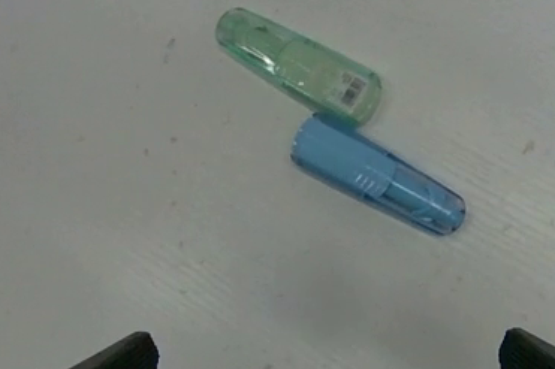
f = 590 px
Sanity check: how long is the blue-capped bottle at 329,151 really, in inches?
3.3
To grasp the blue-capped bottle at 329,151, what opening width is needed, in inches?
0.9
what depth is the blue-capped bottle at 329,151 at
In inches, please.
10.4
